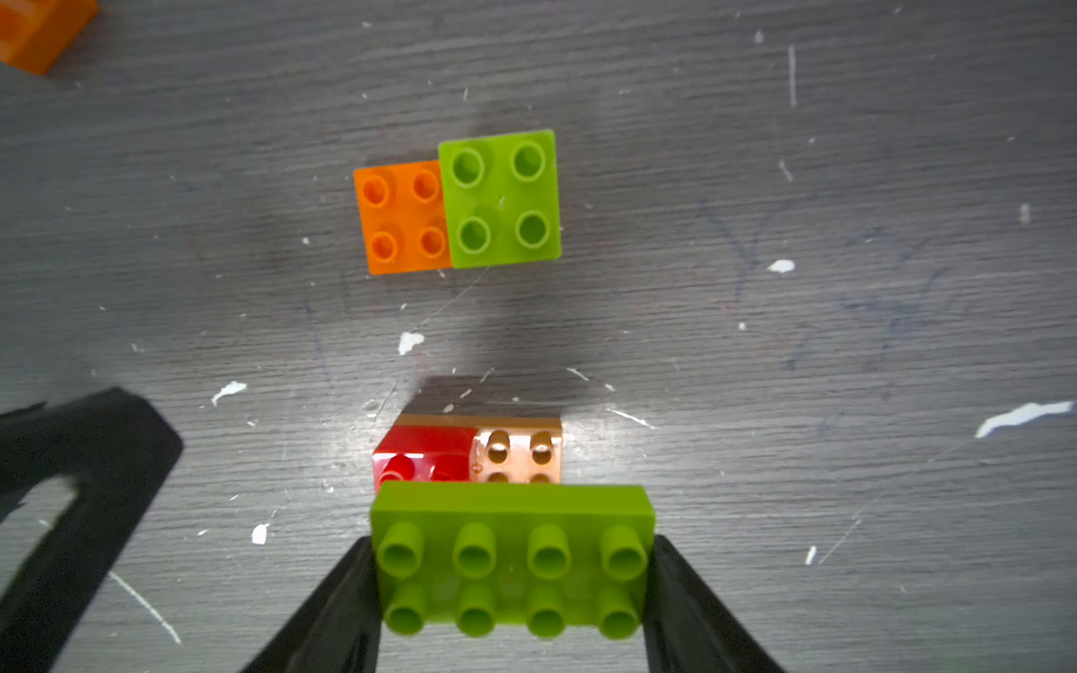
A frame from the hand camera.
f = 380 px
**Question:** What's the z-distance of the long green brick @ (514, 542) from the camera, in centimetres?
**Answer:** It's roughly 8.1 cm from the lens.

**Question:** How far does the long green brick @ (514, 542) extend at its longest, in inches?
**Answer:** I make the long green brick @ (514, 542) about 2.2 in.

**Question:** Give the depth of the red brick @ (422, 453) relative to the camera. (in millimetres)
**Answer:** It's 121 mm away.

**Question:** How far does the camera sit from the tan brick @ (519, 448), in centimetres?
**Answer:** About 13.4 cm from the camera.

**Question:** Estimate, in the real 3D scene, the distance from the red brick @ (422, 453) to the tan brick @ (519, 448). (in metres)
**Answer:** ~0.034 m

